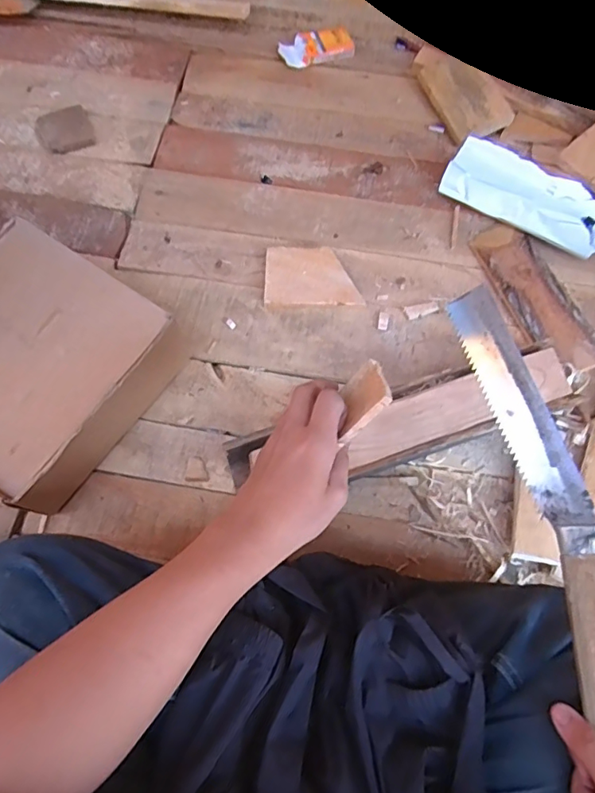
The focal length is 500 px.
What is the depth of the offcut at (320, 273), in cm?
70.3
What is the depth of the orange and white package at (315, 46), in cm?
86.7
